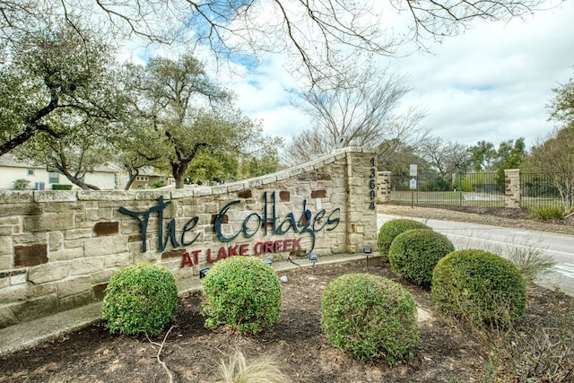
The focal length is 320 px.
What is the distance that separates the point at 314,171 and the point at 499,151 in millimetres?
59779

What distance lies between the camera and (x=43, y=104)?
926 centimetres

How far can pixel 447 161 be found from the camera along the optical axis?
42375mm

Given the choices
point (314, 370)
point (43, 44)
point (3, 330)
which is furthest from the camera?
point (43, 44)

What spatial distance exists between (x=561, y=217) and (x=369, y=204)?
10.6 m

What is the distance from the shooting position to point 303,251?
6.05 m

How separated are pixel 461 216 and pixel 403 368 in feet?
45.2

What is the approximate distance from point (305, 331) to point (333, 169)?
3783mm

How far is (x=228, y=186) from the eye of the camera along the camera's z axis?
5.02 m

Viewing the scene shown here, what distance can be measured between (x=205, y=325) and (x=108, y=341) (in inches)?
33.8

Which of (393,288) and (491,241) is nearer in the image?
(393,288)

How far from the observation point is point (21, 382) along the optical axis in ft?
7.54

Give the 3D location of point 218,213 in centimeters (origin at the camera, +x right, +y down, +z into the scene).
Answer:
(-105, 33, 495)

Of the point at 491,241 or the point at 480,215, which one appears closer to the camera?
the point at 491,241

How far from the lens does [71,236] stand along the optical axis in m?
3.51

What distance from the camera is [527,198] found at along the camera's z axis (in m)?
18.1

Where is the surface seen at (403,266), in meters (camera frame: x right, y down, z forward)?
(1.70, 1.10, 4.74)

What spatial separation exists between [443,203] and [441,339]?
1880 centimetres

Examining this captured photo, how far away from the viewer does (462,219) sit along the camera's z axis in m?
13.6

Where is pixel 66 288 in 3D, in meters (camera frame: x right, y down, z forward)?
(-2.38, 1.05, 3.51)

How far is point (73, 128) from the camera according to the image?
10422mm

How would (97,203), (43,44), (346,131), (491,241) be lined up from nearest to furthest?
(97,203), (43,44), (491,241), (346,131)

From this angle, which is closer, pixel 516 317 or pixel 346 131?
pixel 516 317
